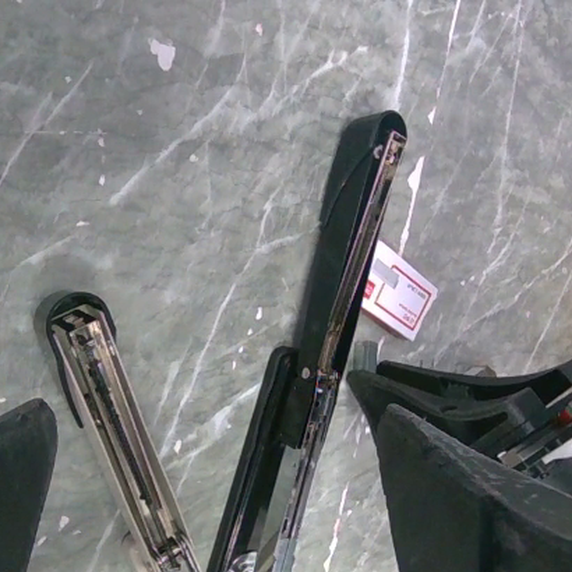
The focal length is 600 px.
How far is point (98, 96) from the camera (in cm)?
25.2
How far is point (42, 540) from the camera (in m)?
0.288
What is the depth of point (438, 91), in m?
0.362
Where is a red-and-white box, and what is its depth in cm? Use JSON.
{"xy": [398, 292], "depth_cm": 36.7}
